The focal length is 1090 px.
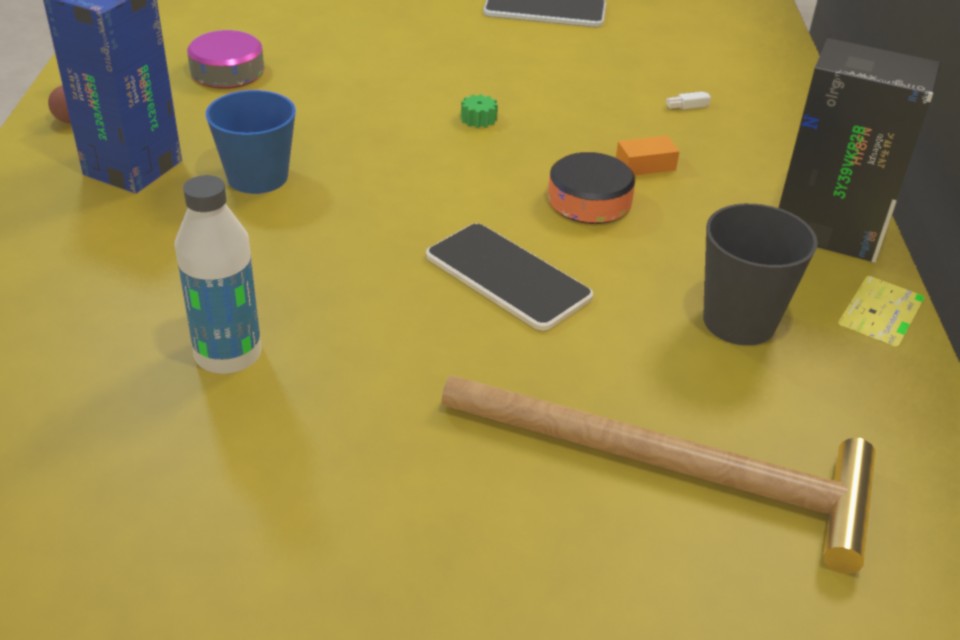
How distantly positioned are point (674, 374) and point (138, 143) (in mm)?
556

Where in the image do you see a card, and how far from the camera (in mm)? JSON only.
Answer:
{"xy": [881, 311], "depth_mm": 982}

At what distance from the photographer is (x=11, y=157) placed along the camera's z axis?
112.0cm

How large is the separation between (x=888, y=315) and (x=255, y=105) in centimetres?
63.9

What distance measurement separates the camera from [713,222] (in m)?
0.92

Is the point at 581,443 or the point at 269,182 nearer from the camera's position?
the point at 581,443

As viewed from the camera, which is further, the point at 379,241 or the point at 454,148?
the point at 454,148

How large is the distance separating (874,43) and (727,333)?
61.6cm

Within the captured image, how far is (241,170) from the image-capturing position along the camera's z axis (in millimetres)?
1064

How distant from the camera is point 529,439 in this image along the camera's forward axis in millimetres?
845

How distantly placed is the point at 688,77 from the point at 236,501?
2.621ft

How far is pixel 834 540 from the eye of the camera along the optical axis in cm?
75.1

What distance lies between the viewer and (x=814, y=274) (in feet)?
3.35

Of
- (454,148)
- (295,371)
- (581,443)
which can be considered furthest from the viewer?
(454,148)

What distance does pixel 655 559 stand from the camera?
76.1 cm

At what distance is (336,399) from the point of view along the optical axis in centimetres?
87.0

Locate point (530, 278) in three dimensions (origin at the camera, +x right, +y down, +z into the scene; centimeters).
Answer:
(4.6, -3.7, 98.7)

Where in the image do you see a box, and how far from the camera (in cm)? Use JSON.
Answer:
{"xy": [856, 144], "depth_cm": 97.8}

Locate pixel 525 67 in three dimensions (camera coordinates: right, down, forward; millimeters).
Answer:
(55, -304, 1317)
